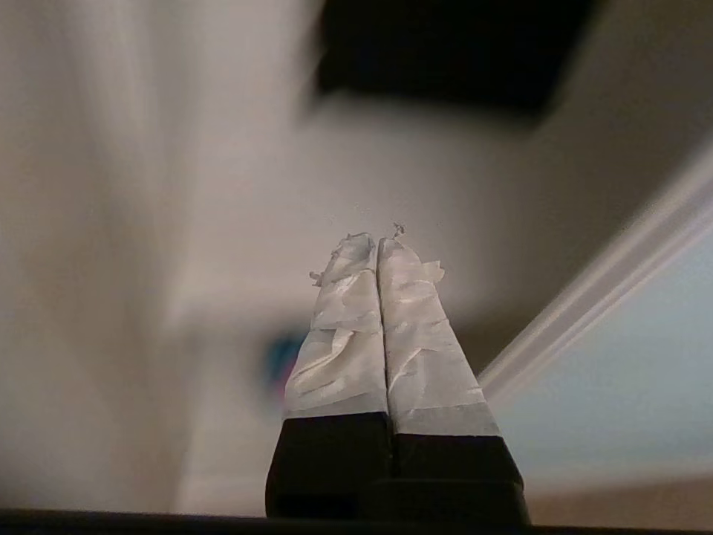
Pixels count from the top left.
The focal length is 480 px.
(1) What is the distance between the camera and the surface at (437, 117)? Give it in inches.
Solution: 29.1
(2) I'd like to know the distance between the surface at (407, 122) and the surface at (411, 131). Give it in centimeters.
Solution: 1.4
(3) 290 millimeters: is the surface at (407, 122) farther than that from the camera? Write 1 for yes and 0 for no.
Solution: 1
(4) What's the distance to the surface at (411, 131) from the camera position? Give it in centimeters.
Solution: 72.5
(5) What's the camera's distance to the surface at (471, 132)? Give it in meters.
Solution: 0.747
